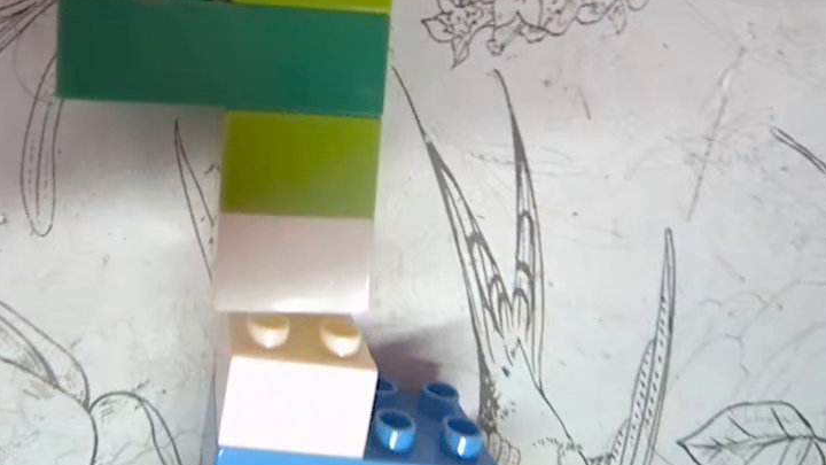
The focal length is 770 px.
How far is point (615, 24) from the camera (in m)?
0.192
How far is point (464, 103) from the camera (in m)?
0.190
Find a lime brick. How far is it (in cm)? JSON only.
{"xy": [296, 159], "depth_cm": 15.6}
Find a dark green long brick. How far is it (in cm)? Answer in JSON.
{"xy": [212, 54], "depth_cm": 15.0}
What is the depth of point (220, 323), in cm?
19.0
